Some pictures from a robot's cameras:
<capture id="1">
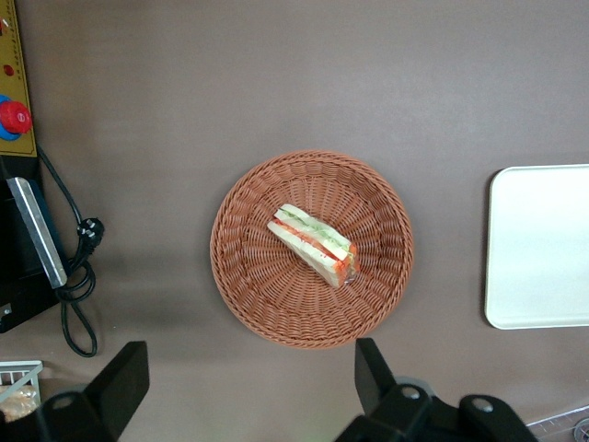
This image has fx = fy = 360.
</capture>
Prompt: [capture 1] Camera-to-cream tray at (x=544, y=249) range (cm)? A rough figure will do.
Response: 57 centimeters

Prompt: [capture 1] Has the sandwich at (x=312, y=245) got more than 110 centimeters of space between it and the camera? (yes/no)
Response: no

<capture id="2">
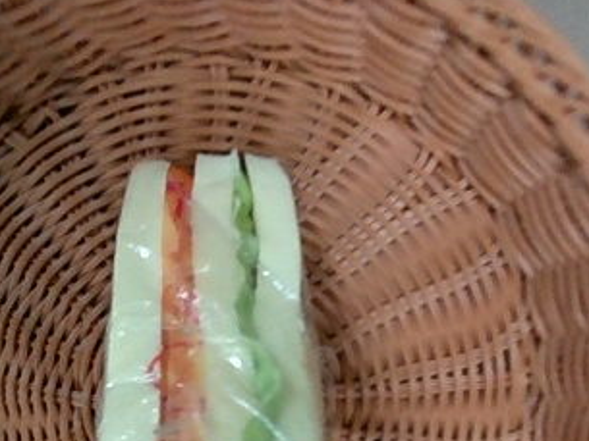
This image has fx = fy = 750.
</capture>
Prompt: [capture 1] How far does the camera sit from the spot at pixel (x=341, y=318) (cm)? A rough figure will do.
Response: 56 centimeters

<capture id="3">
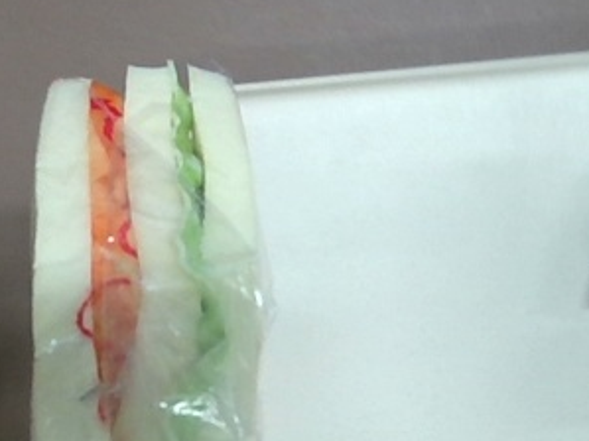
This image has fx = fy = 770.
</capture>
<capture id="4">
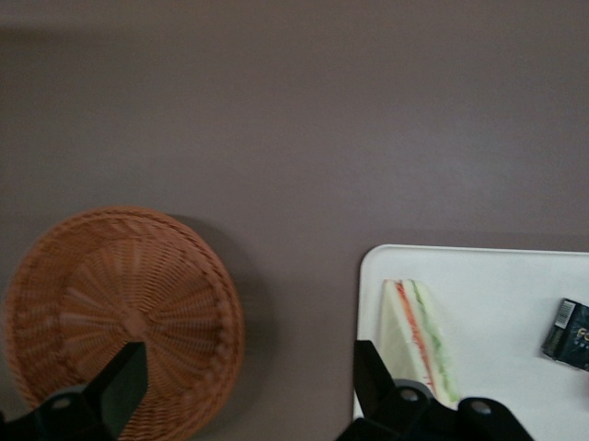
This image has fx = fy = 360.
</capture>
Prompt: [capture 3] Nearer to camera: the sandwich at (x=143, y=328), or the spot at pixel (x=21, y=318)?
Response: the sandwich at (x=143, y=328)

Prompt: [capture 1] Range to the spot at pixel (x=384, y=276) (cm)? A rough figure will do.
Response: 55 centimeters

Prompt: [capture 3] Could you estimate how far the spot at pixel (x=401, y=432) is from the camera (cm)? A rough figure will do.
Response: 41 centimeters

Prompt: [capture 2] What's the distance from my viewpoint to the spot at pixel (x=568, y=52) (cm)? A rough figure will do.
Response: 19 centimeters

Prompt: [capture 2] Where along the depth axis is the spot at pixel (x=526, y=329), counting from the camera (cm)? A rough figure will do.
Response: 23 centimeters

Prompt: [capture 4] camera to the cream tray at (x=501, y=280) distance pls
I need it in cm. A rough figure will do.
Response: 44 centimeters

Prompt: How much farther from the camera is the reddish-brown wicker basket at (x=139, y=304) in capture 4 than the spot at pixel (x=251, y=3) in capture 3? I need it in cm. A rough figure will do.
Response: 7 centimeters

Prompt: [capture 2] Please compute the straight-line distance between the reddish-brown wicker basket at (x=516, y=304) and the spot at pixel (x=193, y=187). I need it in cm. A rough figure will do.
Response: 11 centimeters

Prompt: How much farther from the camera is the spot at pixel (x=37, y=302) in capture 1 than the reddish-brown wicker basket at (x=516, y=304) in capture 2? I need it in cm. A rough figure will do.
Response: 29 centimeters

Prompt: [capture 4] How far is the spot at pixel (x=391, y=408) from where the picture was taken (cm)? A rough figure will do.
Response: 10 centimeters

